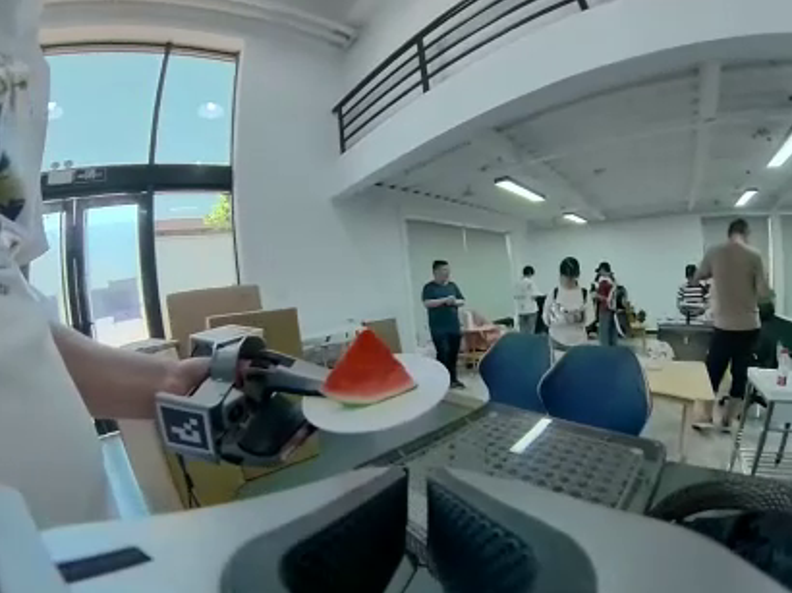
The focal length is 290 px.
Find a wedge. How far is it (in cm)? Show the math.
Position in the image: (369, 366)
Edge pixels: (345, 401), (391, 354)
Size in pixels = √((391 - 345)² + (401 - 354)²) = 66 px
True size ≈ 6.3 cm
Depth = focal length · true size / size in pixels = 290 · 6.3 / 66 = 27.7 cm
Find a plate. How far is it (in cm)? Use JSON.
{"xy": [404, 398], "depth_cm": 27.5}
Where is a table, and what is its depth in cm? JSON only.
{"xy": [549, 454], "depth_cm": 71.4}
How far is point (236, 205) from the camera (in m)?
2.773
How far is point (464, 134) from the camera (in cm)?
214.7
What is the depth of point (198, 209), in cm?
266.4
